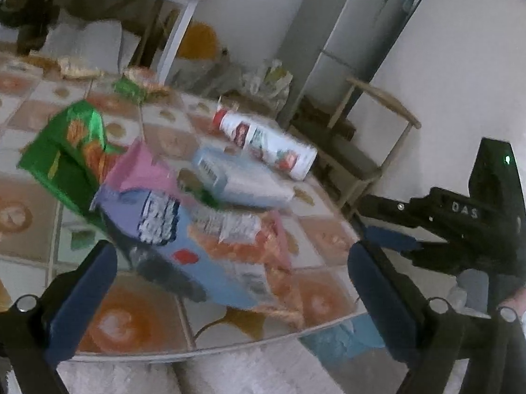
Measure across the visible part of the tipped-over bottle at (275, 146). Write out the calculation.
Physical span ≈ 20.0 cm
Opposite edges: (215, 111), (310, 167)
Span in the image = √((310 - 215)² + (167 - 111)²) = 110 px
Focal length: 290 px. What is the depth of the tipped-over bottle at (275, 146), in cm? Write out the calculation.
Distance from the camera = focal length × physical span / span in the image = 290 × 20.0 / 110 = 52.7 cm
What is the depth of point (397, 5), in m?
1.62
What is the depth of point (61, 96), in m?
0.40
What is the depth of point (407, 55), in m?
1.55
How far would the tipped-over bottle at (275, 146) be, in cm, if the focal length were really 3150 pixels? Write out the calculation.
Distance from the camera = focal length × physical span / span in the image = 3150 × 20.0 / 110 = 572.7 cm
